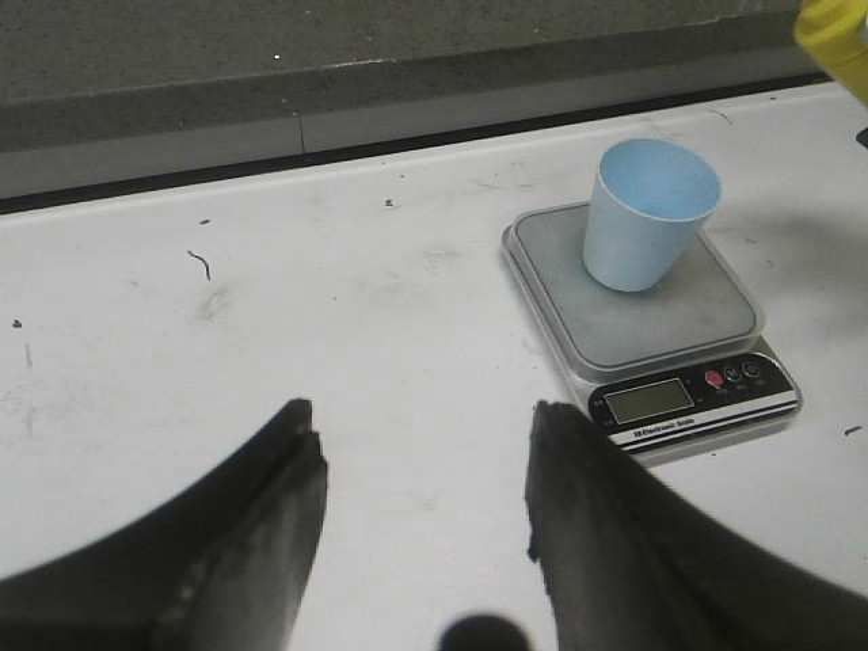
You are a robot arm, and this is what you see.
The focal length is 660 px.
Input: Estimate the actual length of the cup.
Output: I make the cup about 9.9 cm.
Input: narrower than 4 cm, the cup?
Output: Nope.
